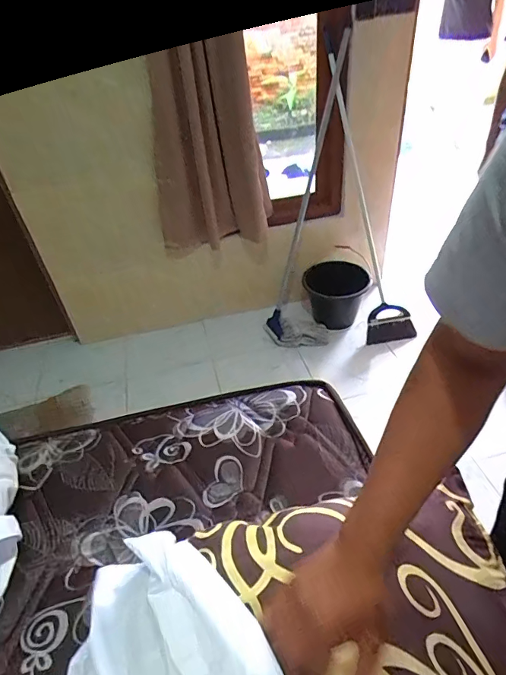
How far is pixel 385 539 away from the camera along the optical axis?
0.452 m

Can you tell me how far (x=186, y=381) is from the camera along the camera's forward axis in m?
1.906

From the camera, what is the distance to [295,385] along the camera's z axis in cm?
96.4

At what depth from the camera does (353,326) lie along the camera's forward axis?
1850 millimetres

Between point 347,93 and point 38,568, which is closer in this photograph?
point 38,568

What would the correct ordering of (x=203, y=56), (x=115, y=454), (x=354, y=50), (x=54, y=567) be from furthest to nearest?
(x=354, y=50), (x=203, y=56), (x=115, y=454), (x=54, y=567)

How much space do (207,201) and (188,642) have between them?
1267 millimetres

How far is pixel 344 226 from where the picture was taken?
1742mm

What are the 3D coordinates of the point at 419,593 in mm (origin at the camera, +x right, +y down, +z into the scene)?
(202, 311, 515)

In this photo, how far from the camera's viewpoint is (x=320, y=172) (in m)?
1.530

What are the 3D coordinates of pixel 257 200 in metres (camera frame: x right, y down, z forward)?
(0.019, -0.537, 1.659)

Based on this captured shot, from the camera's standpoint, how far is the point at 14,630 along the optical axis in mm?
645

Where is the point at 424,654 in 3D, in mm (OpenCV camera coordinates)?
(190, 351, 470)

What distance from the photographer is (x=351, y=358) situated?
1.820m

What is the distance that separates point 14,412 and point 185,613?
4.516ft

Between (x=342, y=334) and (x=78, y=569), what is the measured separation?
1387 millimetres

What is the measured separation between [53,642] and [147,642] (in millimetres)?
230

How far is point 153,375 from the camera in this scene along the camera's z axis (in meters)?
1.892

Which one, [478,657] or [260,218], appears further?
[260,218]

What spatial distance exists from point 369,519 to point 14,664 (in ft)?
1.858

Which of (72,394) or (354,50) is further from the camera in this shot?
(72,394)

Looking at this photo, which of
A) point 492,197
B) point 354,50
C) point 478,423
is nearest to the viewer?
point 492,197

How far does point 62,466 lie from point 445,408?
0.731m
